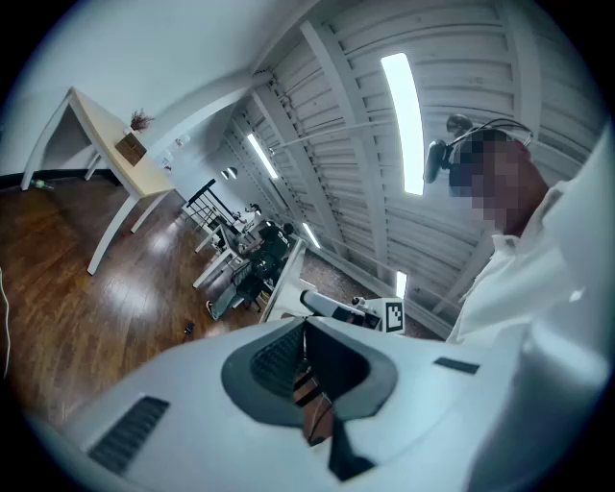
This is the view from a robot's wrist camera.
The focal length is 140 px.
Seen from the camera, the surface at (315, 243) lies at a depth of 4.470 m.
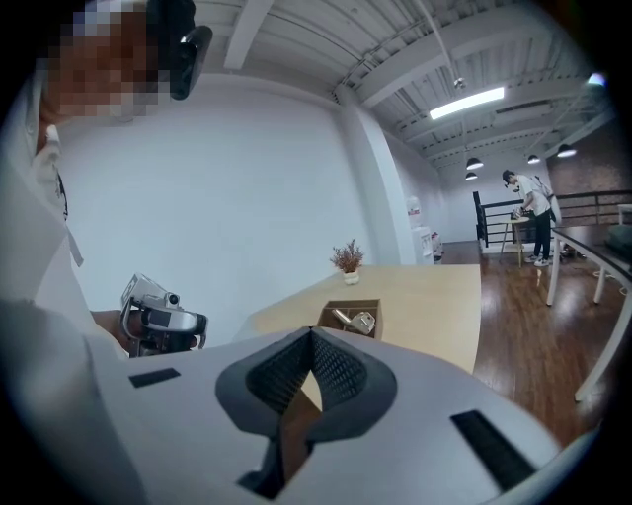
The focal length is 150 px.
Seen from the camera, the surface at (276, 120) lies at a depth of 0.956 m.
